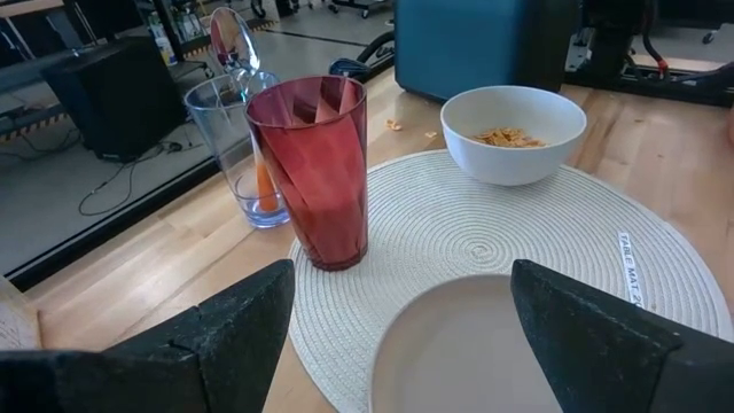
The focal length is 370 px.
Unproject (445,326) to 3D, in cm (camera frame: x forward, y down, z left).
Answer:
(28.4, 8.9, -5.8)

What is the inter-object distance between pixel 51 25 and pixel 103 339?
2.910 metres

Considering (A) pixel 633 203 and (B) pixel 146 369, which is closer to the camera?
(B) pixel 146 369

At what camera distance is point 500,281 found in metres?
0.301

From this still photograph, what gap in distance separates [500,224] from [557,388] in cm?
30.1

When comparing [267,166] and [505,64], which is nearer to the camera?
[267,166]

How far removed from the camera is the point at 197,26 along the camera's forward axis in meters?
3.569

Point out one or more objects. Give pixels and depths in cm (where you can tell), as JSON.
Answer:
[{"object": "pale plate", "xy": [459, 345], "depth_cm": 27.2}, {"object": "orange-handled spoon", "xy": [265, 185]}]

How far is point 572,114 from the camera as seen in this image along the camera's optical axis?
1.298 ft

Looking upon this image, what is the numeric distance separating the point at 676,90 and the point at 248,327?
2.222 ft

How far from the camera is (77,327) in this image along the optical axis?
324mm

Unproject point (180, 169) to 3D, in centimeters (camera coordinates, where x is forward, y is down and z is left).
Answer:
(217.3, -23.9, 111.5)

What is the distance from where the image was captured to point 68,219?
1.883m

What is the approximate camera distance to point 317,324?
0.998 feet

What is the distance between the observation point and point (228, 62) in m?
0.337

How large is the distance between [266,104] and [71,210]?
223.3 cm

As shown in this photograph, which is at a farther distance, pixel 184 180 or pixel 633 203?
pixel 184 180

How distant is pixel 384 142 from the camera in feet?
1.701
